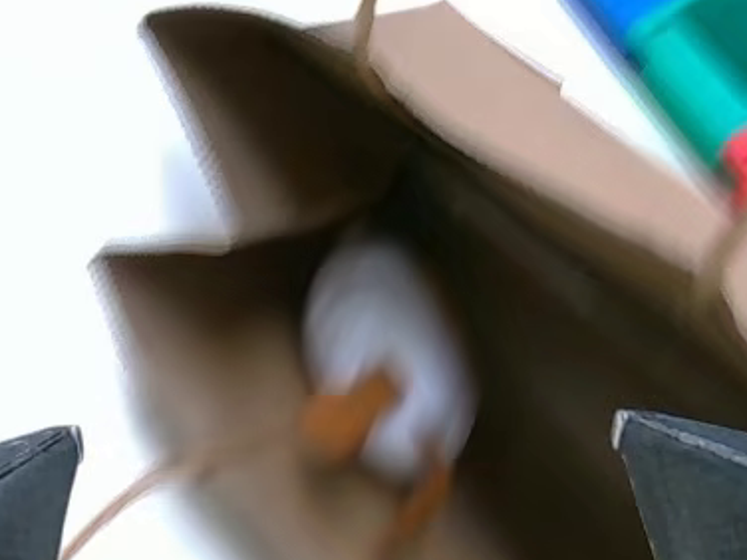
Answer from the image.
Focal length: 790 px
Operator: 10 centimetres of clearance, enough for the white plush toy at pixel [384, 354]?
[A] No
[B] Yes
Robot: [B] Yes
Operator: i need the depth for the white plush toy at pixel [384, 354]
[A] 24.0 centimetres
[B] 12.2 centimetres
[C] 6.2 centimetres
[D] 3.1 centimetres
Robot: [A] 24.0 centimetres
